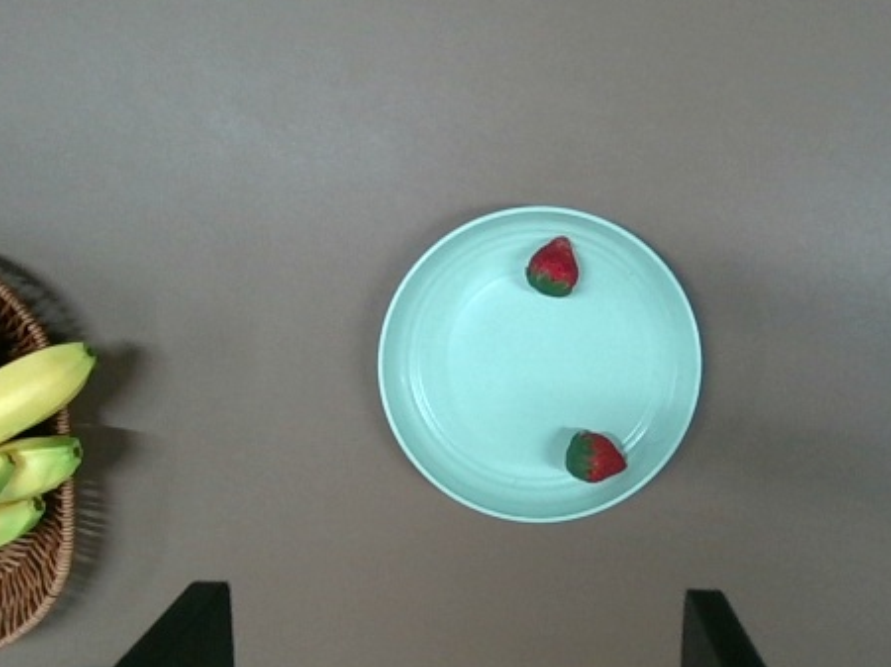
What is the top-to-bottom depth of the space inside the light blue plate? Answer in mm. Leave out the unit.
20
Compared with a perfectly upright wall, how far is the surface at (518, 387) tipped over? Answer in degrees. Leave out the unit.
89
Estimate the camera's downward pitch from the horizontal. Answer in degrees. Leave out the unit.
79
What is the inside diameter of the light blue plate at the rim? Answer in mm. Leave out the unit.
189
